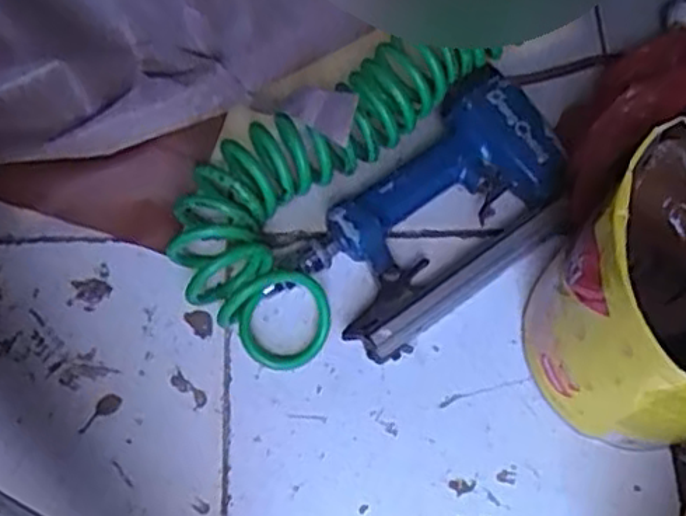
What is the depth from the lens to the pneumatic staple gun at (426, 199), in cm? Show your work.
Opposite edges: (295, 266), (524, 90)
Physical size parallel to the image plane ~ 20.1 cm
Size in pixels = sqrt((524 - 295)**2 + (266 - 90)**2) = 289 px
Focal length ~ 830 px
Distance from the camera = focal length * physical size / size in pixels = 830 * 20.1 / 289 = 57.7 cm
